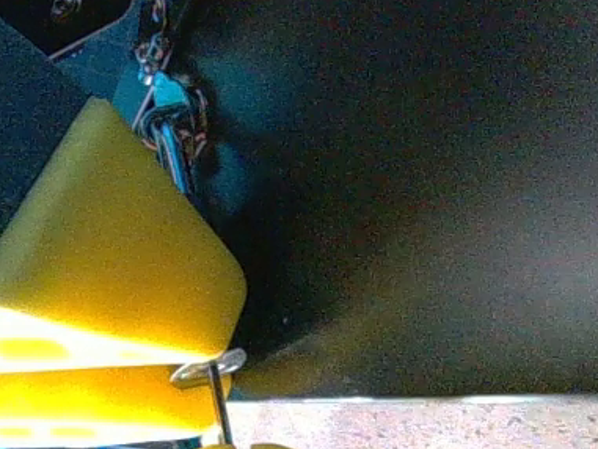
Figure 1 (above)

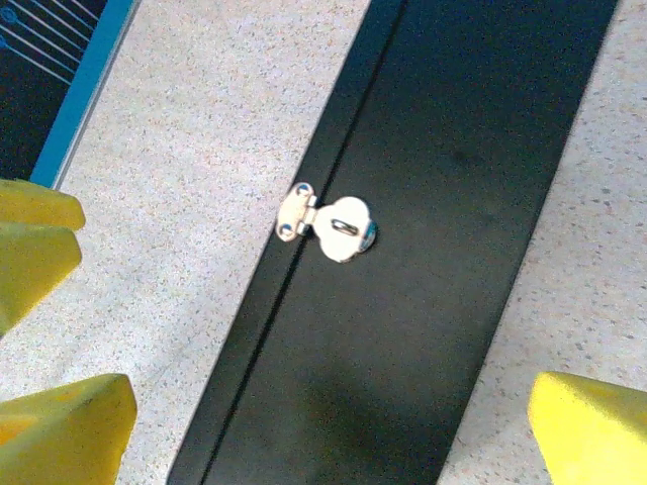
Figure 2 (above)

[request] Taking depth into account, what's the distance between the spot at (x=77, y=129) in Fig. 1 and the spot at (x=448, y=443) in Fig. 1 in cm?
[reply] About 27.3 centimetres
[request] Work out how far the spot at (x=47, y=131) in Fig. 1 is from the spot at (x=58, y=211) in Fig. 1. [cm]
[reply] About 1.2 centimetres
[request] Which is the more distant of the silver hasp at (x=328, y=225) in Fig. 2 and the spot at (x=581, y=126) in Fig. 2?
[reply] The spot at (x=581, y=126) in Fig. 2
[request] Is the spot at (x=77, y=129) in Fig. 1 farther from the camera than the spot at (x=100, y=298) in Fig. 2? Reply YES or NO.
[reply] NO
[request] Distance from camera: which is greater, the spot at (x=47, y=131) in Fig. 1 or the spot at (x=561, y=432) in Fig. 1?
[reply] The spot at (x=561, y=432) in Fig. 1
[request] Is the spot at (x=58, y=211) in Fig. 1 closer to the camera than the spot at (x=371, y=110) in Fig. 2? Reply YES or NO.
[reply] YES
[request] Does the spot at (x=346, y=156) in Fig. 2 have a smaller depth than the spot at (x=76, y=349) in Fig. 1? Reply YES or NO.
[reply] NO
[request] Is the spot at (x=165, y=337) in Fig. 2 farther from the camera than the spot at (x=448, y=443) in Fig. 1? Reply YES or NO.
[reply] YES
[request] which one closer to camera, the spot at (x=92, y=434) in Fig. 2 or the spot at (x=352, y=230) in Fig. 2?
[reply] The spot at (x=92, y=434) in Fig. 2
